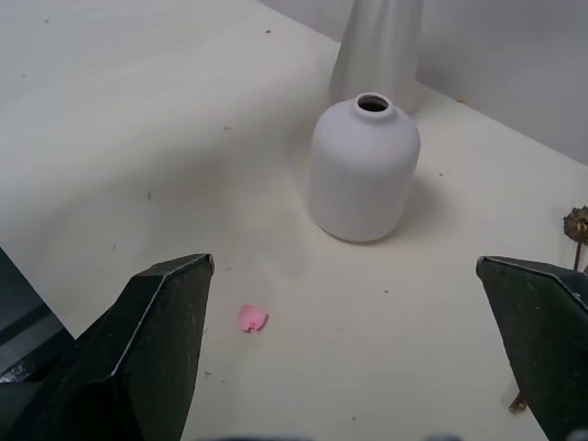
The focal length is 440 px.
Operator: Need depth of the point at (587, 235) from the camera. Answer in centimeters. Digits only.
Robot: 31.7
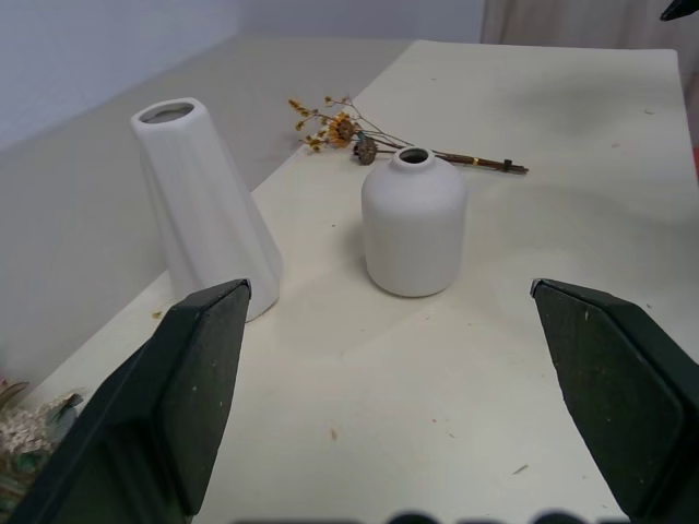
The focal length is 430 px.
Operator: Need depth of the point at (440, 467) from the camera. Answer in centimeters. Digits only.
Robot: 22.0
